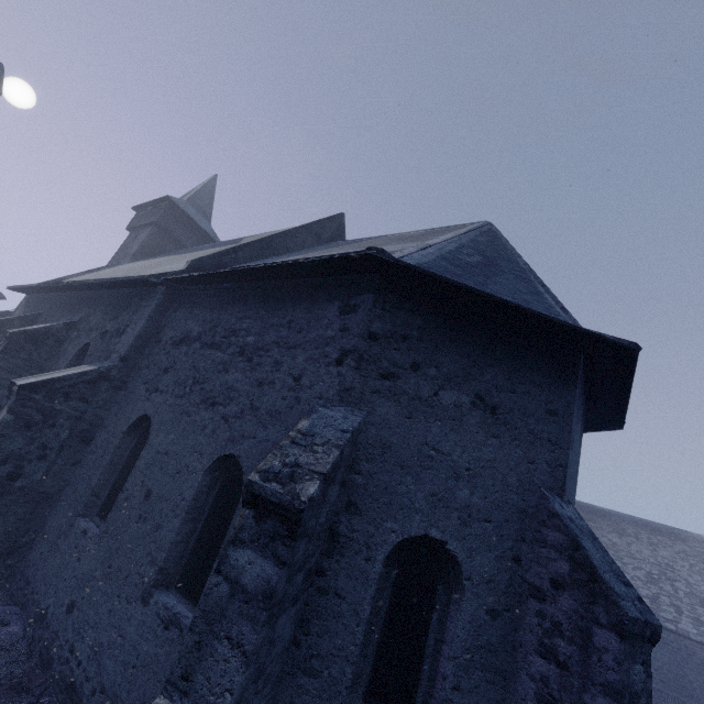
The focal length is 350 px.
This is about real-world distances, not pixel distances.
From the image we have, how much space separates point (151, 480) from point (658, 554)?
1278 inches

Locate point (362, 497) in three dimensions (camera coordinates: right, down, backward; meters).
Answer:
(0.13, 1.83, -4.42)

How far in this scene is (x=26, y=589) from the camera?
6.32m

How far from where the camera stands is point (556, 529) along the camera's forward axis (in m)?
4.26

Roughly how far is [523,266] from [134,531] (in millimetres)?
8556

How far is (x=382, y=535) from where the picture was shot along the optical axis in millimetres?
4312

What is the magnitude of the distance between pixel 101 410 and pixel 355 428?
650cm

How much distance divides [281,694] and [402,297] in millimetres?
4978

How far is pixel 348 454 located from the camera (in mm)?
4246

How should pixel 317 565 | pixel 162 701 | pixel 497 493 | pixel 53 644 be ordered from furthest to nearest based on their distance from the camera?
pixel 53 644 > pixel 497 493 > pixel 317 565 > pixel 162 701

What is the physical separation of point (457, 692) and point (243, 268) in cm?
669

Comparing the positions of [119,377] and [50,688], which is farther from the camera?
[119,377]

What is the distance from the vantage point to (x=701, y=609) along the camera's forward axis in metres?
20.4

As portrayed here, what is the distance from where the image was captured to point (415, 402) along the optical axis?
4.88m

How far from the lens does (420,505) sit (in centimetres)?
447

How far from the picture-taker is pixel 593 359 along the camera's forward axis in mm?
5570

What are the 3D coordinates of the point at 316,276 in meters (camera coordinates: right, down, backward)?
(-0.63, -1.32, -6.17)

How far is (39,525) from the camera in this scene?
6996 mm

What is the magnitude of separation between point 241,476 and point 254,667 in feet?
8.27

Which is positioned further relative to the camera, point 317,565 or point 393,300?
point 393,300

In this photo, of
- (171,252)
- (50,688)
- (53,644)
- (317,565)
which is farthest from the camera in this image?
(171,252)

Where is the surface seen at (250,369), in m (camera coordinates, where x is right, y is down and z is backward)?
(-1.73, 0.29, -5.98)

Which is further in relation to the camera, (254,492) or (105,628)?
(105,628)
